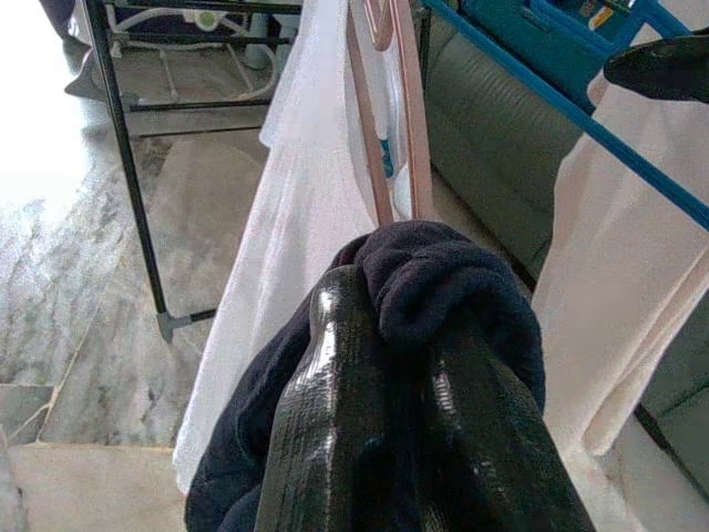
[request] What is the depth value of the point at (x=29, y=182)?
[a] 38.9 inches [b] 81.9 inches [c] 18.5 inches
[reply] a
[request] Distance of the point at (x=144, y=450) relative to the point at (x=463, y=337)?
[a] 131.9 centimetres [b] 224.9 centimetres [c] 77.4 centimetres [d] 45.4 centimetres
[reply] c
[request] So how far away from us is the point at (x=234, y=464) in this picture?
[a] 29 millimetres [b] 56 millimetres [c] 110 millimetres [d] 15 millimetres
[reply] c
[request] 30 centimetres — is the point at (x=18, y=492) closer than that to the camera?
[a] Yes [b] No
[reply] b
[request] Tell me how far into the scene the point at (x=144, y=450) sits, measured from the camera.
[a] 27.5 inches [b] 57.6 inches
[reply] a
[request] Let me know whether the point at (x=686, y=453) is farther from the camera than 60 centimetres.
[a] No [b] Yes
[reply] b
